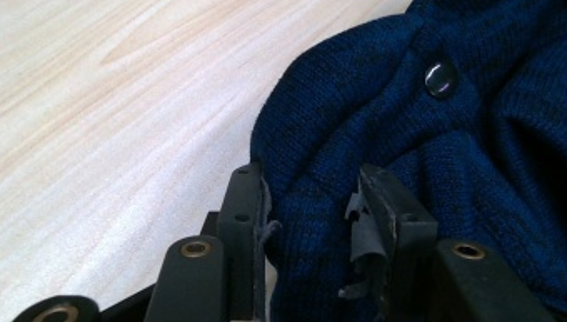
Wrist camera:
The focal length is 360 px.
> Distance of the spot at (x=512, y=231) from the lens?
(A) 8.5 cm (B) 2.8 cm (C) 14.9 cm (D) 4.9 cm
(A) 8.5 cm
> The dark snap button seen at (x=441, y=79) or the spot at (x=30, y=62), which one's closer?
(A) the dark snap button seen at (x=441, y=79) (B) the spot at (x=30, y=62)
(A) the dark snap button seen at (x=441, y=79)
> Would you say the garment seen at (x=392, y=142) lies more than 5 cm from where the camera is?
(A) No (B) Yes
(B) Yes
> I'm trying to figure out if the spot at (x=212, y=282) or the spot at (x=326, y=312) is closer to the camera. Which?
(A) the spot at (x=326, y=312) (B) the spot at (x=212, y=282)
(B) the spot at (x=212, y=282)
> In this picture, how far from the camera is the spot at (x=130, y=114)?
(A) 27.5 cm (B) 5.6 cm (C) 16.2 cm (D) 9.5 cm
(C) 16.2 cm
